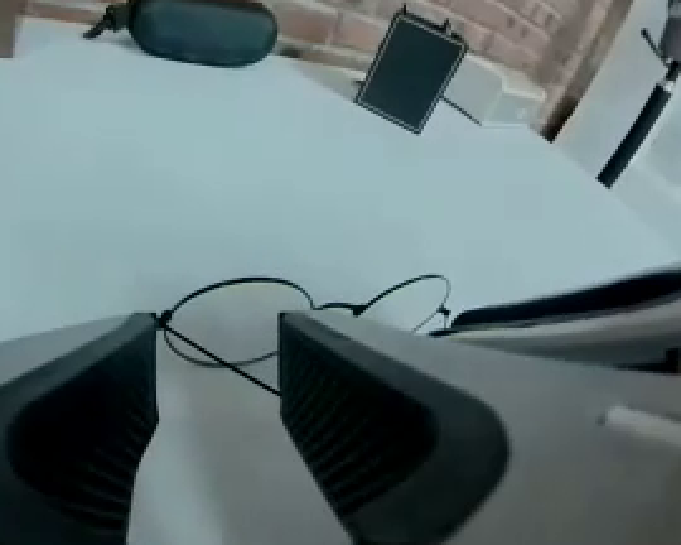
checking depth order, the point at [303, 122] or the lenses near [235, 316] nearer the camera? The lenses near [235, 316]
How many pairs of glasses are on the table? There is one pair of glasses.
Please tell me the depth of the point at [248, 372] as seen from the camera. 16.3 cm
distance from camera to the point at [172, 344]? 15.1 cm
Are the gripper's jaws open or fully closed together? Open, with a gap
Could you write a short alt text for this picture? A gripper reaches toward thin-framed glasses on a pale tabletop, with a brick wall behind.
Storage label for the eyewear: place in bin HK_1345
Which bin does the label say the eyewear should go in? Bin HK_1345
